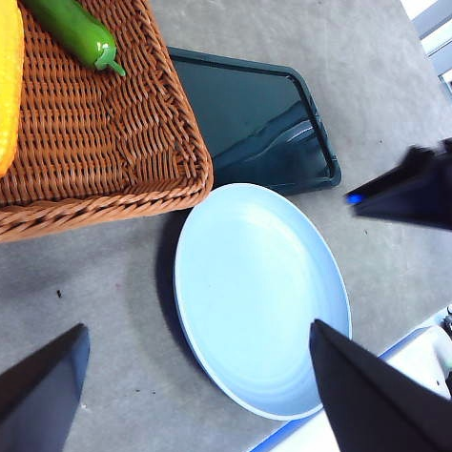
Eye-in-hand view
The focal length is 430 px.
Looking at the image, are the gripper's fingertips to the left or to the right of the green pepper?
right
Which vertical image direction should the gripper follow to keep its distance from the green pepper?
down
